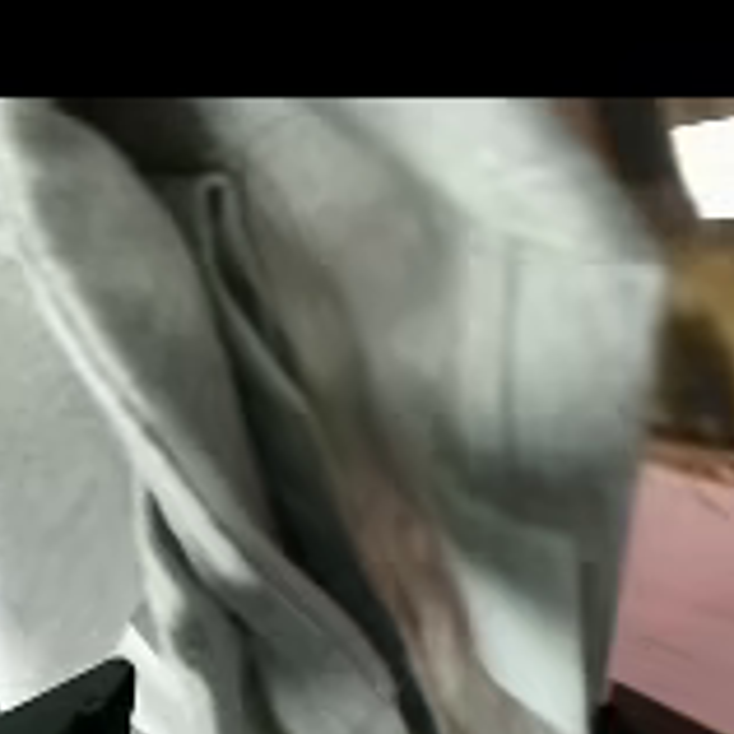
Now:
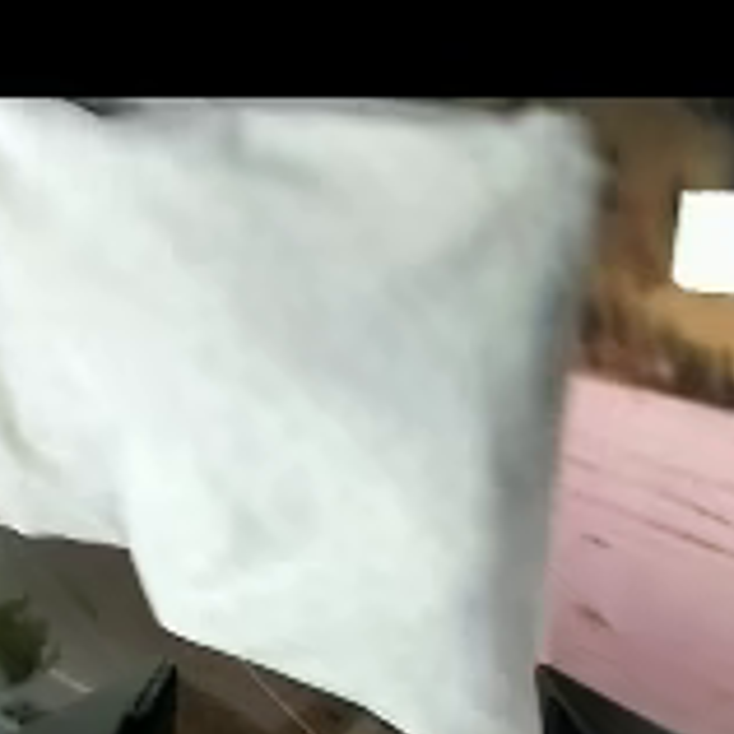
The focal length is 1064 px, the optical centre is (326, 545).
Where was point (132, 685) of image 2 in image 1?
on the gripper
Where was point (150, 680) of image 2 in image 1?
on the gripper
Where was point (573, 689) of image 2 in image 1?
on the gripper
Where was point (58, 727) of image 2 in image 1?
on the gripper
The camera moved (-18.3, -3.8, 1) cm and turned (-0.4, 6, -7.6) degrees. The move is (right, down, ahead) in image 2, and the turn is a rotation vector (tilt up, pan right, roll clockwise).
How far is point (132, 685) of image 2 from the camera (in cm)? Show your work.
In image 1: it moves with the camera, so can't triangulate
Depth by eye ≈ 15.2 cm
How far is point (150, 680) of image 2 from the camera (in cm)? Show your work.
In image 1: it moves with the camera, so can't triangulate
Depth by eye ≈ 15.5 cm
